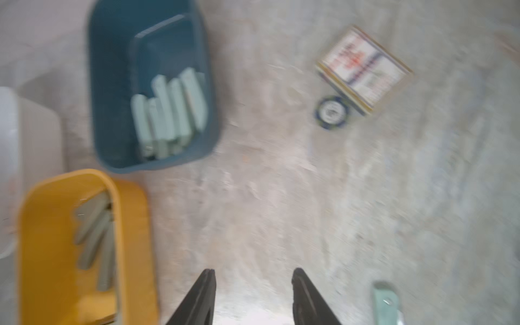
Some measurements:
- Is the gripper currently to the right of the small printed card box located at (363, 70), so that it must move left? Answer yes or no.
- No
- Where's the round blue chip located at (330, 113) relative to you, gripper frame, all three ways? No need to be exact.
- 10 centimeters to the right / 4 centimeters up / 18 centimeters forward
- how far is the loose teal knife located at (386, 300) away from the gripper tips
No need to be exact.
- About 20 centimeters
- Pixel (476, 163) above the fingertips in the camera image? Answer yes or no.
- Yes
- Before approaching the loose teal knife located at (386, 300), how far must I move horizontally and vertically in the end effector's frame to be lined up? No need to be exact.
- 15 centimeters to the right / 12 centimeters down
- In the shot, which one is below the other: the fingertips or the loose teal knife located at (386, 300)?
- The loose teal knife located at (386, 300)
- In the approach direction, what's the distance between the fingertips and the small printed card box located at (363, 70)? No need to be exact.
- About 18 centimeters
